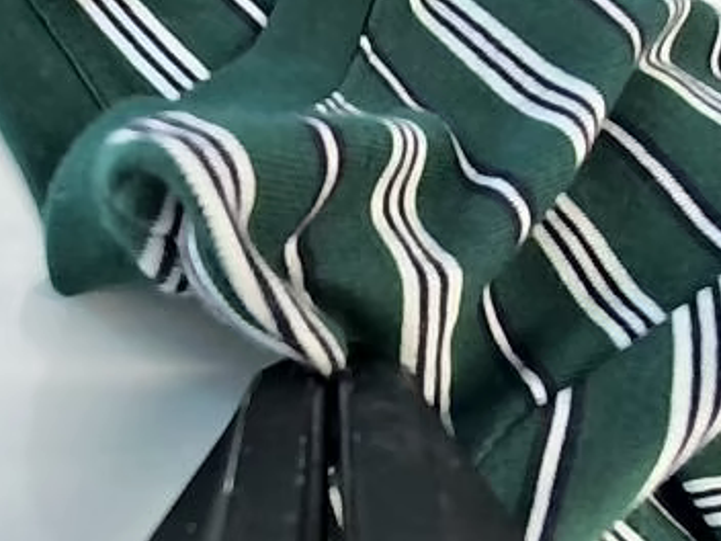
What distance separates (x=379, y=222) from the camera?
10.1cm

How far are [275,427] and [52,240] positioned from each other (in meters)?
0.054

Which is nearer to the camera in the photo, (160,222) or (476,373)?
(160,222)

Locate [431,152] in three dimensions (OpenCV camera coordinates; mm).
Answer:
(14, -23, 124)

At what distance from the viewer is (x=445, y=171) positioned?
0.127 meters

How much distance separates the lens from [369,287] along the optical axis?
9.3cm

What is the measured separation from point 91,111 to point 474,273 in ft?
0.247

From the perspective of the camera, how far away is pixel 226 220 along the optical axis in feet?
0.261

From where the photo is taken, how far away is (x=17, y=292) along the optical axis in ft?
0.328

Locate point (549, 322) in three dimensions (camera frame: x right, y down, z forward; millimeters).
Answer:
(39, 11, 128)

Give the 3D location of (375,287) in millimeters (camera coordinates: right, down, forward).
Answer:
(2, 3, 93)

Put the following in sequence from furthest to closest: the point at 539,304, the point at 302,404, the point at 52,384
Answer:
the point at 539,304 > the point at 52,384 > the point at 302,404

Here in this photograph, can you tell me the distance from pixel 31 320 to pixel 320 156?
5.3 centimetres

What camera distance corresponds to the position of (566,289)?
0.131 m

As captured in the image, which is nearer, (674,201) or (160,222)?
(160,222)

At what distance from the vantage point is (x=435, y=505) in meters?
0.060

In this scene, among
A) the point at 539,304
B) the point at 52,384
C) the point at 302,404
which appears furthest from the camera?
the point at 539,304

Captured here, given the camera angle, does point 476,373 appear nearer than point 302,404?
No

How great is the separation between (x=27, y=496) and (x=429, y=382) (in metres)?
0.062

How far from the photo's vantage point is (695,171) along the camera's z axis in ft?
0.450

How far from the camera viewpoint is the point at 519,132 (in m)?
0.137

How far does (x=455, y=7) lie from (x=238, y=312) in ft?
0.355
